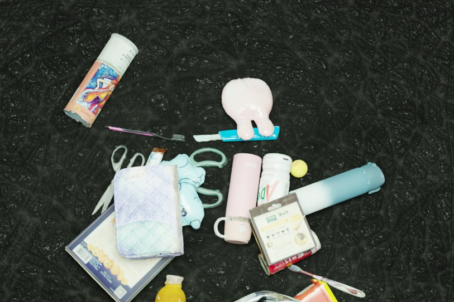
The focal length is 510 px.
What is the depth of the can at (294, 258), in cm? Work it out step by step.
Opposite edges: (261, 266), (319, 239)
Physical span across the view ≈ 14.3 cm
Span in the image = √((319 − 261)² + (266 − 239)²) = 64 px
Depth = focal length × physical span ÷ span in the image = 510 × 14.3 ÷ 64 = 114.0 cm
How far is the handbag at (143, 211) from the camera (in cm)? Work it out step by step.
Opposite edges: (148, 166), (148, 258)
Physical span across the view ≈ 19.4 cm
Span in the image = 258 − 166 = 92 px
Depth = focal length × physical span ÷ span in the image = 510 × 19.4 ÷ 92 = 107.5 cm
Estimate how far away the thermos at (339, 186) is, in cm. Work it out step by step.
Opposite edges: (299, 204), (383, 173)
Physical span across the view ≈ 20.4 cm
Span in the image = √((383 − 299)² + (204 − 173)²) = 90 px
Depth = focal length × physical span ÷ span in the image = 510 × 20.4 ÷ 90 = 115.6 cm
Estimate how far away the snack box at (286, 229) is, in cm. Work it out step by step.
Opposite edges: (270, 201), (293, 256)
Physical span across the view ≈ 12.7 cm
Span in the image = √((293 − 270)² + (256 − 201)²) = 60 px
Depth = focal length × physical span ÷ span in the image = 510 × 12.7 ÷ 60 = 108.0 cm
